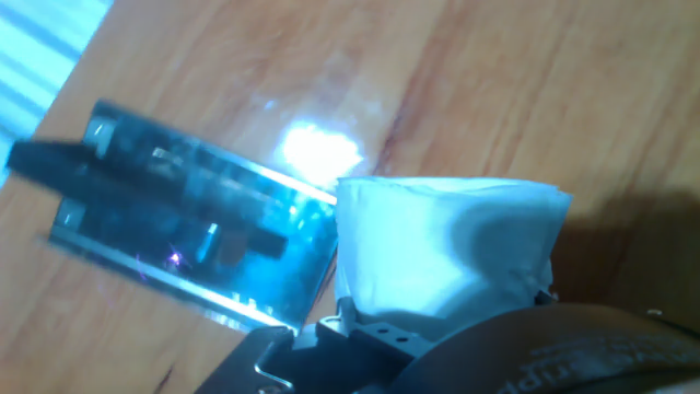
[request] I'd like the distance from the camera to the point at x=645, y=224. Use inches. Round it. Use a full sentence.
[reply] Measured from the camera, the point at x=645, y=224 is 12 in away.
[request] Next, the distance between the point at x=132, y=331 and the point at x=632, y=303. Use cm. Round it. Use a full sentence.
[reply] The Euclidean distance from the point at x=132, y=331 to the point at x=632, y=303 measures 33 cm.
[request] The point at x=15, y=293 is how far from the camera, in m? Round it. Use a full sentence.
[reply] The distance between the lens and the point at x=15, y=293 is 0.34 m.
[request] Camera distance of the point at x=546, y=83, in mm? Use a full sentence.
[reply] The z-distance from the camera to the point at x=546, y=83 is 316 mm.
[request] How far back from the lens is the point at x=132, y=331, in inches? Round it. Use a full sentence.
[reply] The point at x=132, y=331 has a depth from the camera of 13 in.
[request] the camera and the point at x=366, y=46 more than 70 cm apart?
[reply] no
